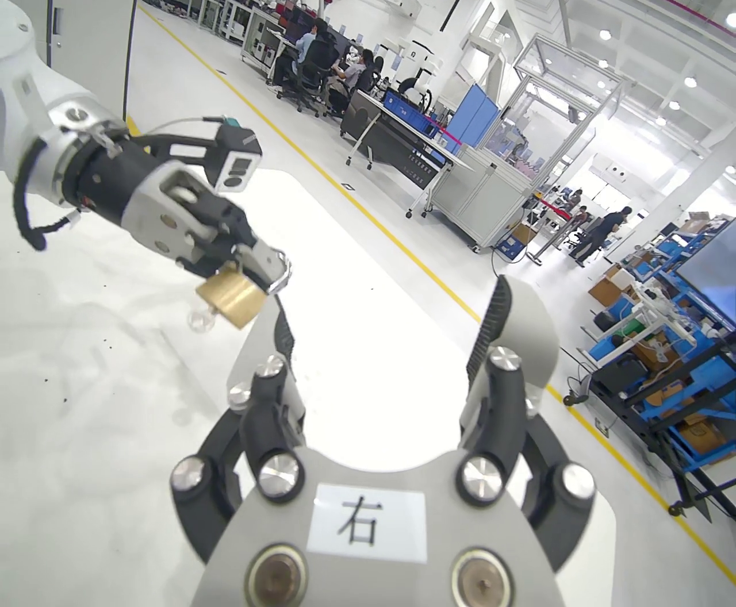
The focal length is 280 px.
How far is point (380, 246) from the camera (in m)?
2.268
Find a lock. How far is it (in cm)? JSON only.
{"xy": [232, 299], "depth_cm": 21.8}
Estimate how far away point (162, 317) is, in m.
0.312
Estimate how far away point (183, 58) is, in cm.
342.2
